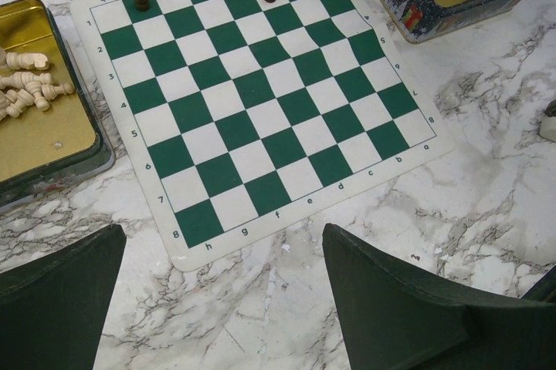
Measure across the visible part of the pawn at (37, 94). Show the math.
Real span ≈ 3.0 cm
Edges: (30, 81), (46, 108)
Span in pixels = √((46 − 30)² + (108 − 81)²) = 31 px
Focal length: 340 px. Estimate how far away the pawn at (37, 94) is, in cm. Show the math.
Distance = focal length × real span ÷ span in pixels = 340 × 3.0 ÷ 31 = 32.9 cm
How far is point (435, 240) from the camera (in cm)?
34.1
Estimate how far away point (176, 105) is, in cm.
35.4
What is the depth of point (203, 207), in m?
0.328
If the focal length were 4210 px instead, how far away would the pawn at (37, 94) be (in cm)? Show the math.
Distance = focal length × real span ÷ span in pixels = 4210 × 3.0 ÷ 31 = 407.4 cm
